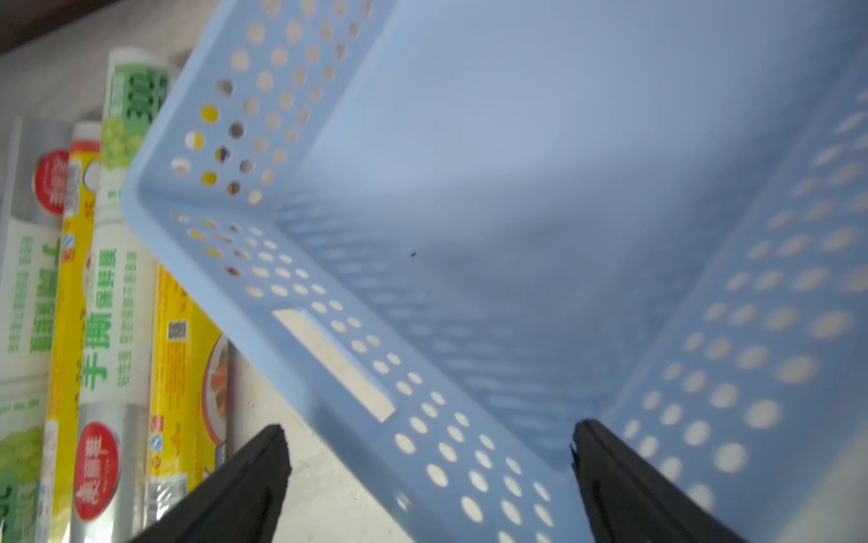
1. What is the separation between the fingertips and the basket at x=507, y=219?
~4.5 inches.
